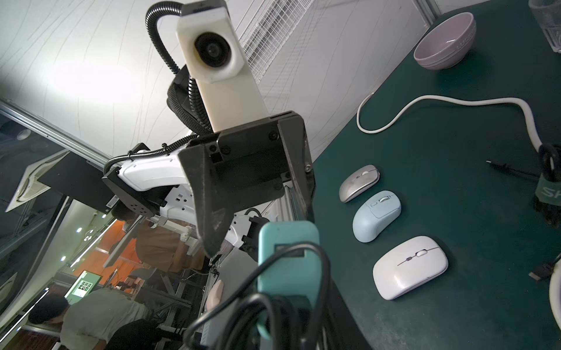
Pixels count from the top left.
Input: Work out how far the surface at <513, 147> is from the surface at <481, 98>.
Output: 128 mm
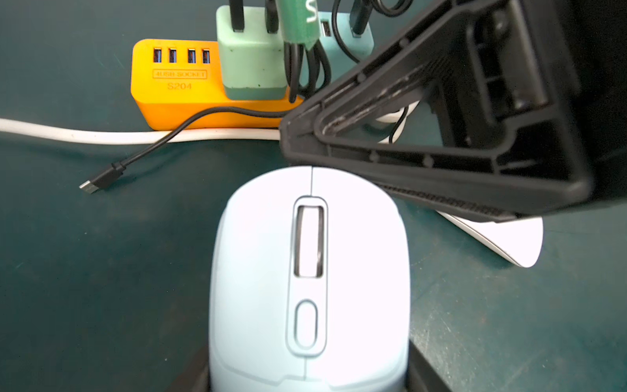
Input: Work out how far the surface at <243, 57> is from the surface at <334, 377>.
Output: 145 mm
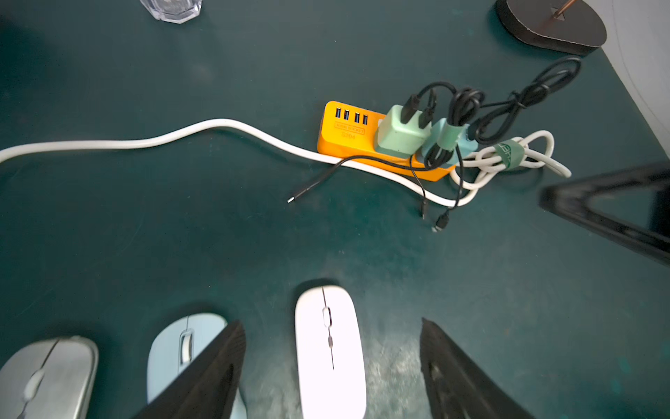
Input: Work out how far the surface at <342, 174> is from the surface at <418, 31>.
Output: 257 mm
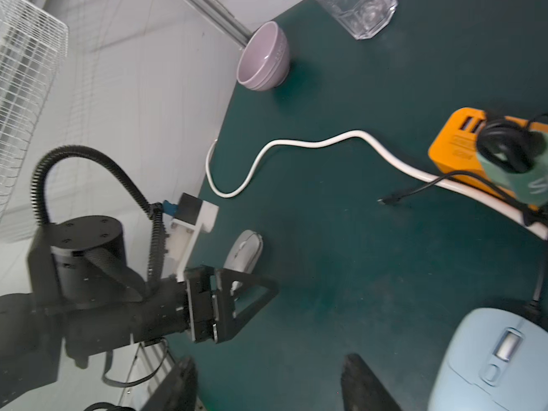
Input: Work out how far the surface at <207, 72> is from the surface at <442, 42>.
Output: 532 mm
